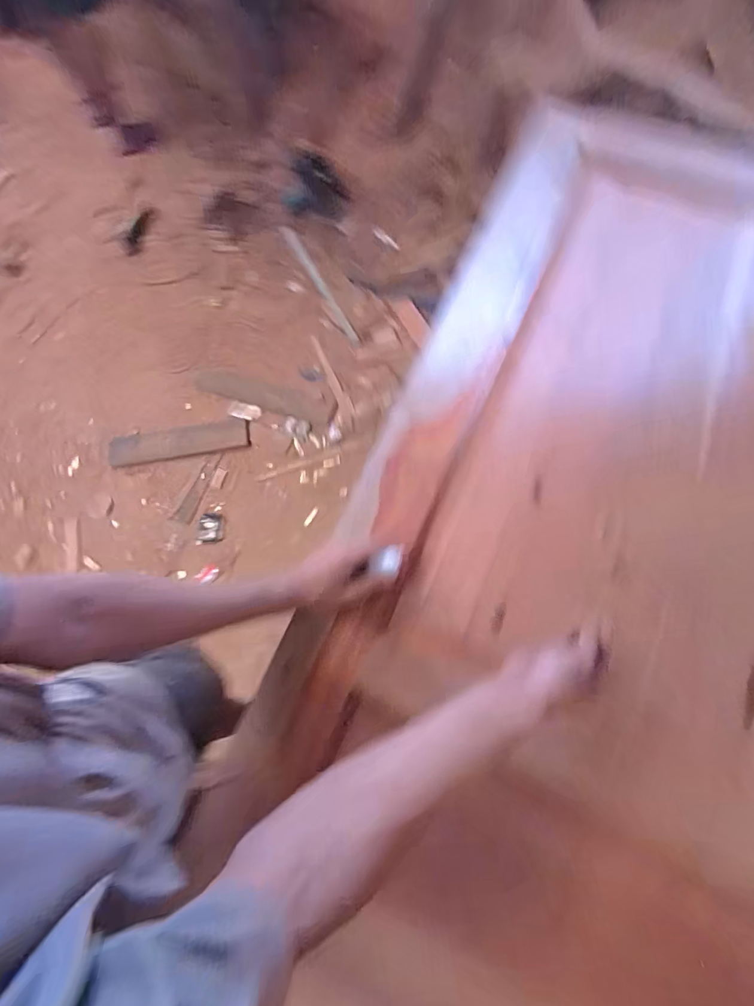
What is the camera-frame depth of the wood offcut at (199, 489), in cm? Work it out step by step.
Opposite edges: (213, 456), (179, 523)
True size across the line of sight ≈ 27.2 cm
Size in the image = √((213 − 179)² + (523 − 456)²) = 75 px
Focal length ≈ 440 px
Depth = focal length × true size / size in the image = 440 × 27.2 / 75 = 159.6 cm
